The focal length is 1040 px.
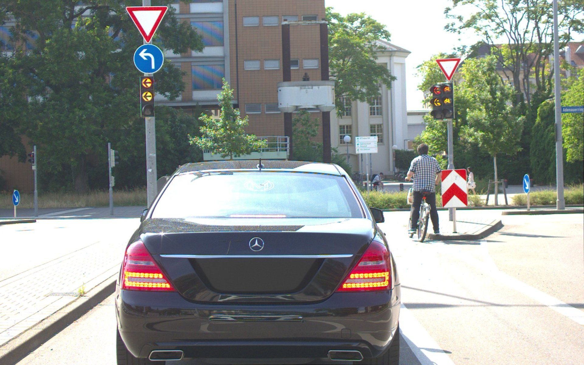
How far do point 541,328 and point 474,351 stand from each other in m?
1.45

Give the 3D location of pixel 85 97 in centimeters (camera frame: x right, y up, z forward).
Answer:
(-1179, 467, 6011)

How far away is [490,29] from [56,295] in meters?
72.3

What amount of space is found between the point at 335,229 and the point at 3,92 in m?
52.4

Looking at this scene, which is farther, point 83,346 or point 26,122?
point 26,122

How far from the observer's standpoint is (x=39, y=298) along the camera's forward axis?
35.0 feet

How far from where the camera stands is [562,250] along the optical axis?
1801cm

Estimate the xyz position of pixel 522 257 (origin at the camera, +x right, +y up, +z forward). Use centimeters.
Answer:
(374, -126, 1678)

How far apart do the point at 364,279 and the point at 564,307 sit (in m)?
5.72

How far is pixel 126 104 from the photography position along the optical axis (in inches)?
2359

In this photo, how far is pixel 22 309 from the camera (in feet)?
32.9

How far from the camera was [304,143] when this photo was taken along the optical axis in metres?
71.1

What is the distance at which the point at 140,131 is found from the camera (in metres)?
63.0

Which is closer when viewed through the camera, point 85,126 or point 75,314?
point 75,314

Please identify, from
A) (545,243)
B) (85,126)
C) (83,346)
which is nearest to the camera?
(83,346)

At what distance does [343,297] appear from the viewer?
6077 millimetres

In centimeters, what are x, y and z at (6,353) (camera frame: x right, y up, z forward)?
(-208, -128, 767)

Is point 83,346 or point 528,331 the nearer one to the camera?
point 83,346

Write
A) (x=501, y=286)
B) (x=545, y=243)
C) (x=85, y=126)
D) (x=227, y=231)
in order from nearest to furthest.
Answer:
1. (x=227, y=231)
2. (x=501, y=286)
3. (x=545, y=243)
4. (x=85, y=126)

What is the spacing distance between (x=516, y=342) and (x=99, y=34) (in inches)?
2024

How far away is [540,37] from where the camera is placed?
248ft

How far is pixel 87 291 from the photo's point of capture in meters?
11.1

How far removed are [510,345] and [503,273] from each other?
5.78m
